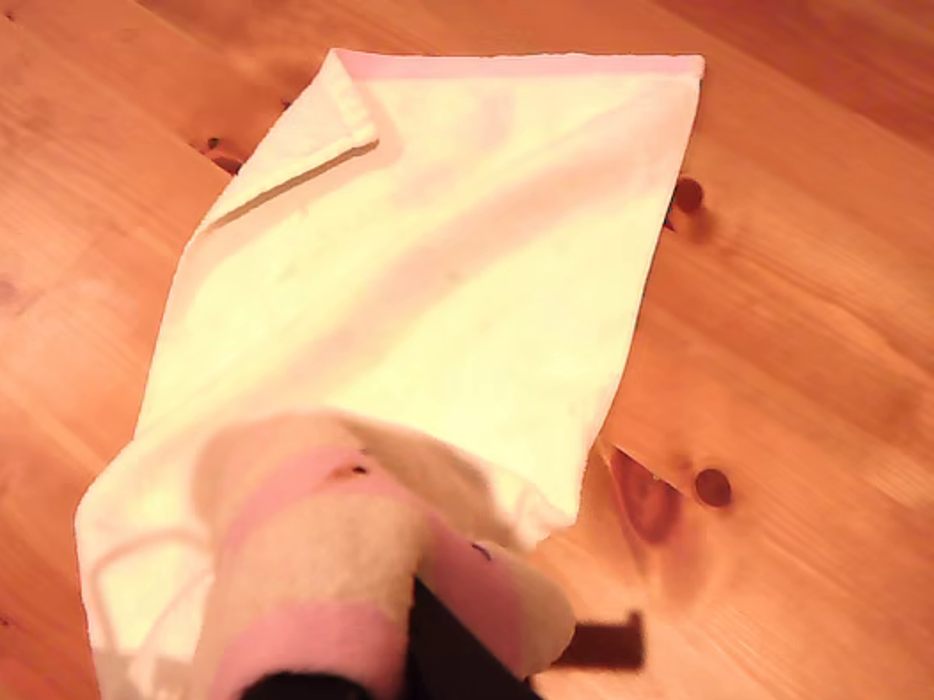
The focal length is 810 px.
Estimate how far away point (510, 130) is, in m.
0.371
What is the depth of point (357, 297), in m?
0.361
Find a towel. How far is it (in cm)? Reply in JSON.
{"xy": [407, 288], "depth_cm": 36.0}
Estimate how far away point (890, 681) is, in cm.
29.4
